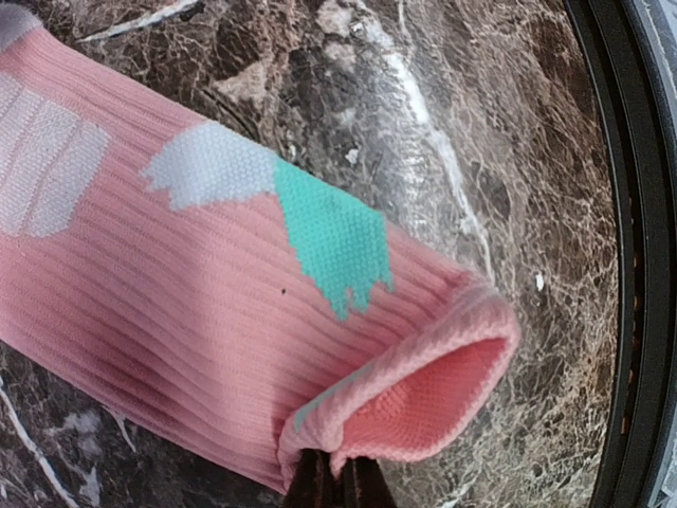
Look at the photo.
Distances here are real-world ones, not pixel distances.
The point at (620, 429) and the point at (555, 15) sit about 18 cm from each other.
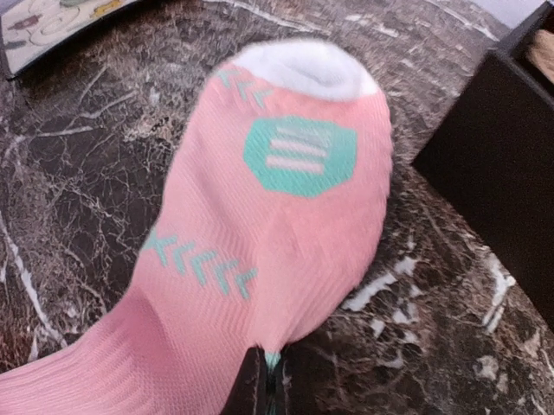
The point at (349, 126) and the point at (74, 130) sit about 15 cm from each other.
